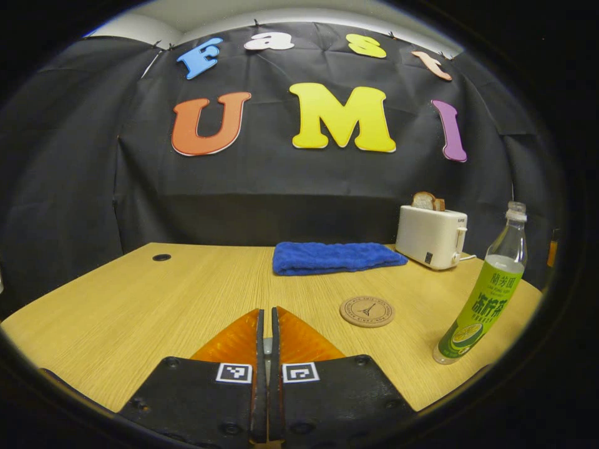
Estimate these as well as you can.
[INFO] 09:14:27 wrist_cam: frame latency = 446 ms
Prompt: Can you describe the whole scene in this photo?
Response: A fisheye view shows a gripper facing a light wooden table that holds a folded blue towel, a round wooden coaster, a white toaster with bread in it and a bottle with a green label. Behind the table, colourful letters spelling "Fast UMI" hang on a black curtain-like backdrop.

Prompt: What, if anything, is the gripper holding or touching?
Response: The gripper doesn't appear to be holding anything; its fingers are closed together.

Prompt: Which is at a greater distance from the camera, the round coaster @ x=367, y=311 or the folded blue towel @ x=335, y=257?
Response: folded blue towel

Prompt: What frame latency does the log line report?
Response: The log line reports a frame latency of 446 ms.

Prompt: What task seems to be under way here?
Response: It isn't clear, but the gripper may be about to handle one of the items on the table.

